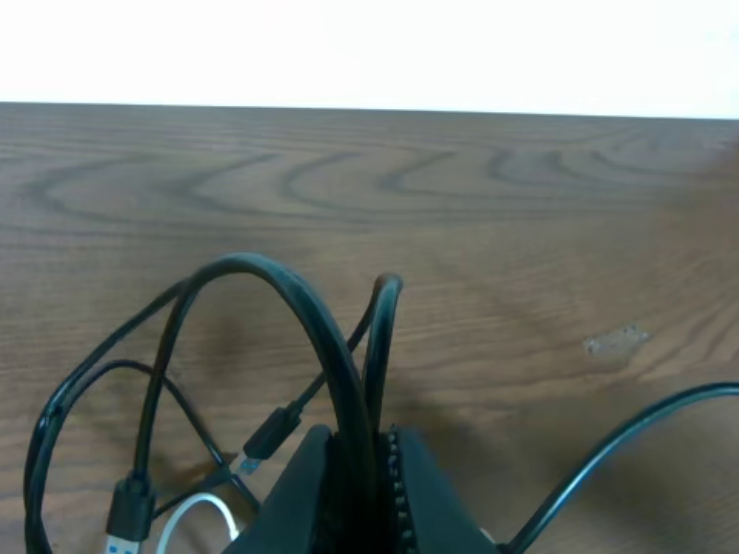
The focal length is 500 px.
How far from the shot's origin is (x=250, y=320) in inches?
15.44

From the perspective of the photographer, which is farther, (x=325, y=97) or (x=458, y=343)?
(x=325, y=97)

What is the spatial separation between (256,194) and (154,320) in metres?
0.15

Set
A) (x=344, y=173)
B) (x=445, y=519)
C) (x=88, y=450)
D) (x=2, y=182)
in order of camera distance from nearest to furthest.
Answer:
(x=445, y=519) < (x=88, y=450) < (x=2, y=182) < (x=344, y=173)

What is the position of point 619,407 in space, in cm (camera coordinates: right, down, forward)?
(22.7, 11.8, 45.4)

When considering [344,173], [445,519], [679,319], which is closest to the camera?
[445,519]

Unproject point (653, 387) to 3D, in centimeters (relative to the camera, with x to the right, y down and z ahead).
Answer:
(27.1, 10.5, 47.7)

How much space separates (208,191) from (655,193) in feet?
1.76

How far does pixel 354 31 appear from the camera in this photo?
0.46m

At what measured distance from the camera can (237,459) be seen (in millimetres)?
339

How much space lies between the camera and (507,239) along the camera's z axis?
517mm

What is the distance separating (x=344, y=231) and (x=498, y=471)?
24.1cm

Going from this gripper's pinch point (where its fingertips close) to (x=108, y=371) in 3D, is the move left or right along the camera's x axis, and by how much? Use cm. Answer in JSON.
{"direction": "left", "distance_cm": 17.9}

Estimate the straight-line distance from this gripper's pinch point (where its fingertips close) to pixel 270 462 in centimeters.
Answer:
27.6

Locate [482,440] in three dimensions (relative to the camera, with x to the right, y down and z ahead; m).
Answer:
(0.090, 0.131, 0.400)

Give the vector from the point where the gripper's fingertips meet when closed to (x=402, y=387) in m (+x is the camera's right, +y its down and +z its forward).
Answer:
(0.028, 0.055, 0.308)

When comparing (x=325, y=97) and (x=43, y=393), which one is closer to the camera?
(x=43, y=393)

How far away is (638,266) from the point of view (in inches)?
21.76

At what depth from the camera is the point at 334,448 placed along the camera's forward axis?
3.38 inches

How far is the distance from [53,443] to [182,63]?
32.5 cm

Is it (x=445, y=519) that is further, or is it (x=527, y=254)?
(x=527, y=254)

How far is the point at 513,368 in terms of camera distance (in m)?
0.44

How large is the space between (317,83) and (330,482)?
483mm

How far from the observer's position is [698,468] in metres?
0.45

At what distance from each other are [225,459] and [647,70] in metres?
0.65

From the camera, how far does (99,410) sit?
0.33 metres

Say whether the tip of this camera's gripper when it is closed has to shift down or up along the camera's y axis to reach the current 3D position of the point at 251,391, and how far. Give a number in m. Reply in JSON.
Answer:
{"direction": "down", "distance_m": 0.050}
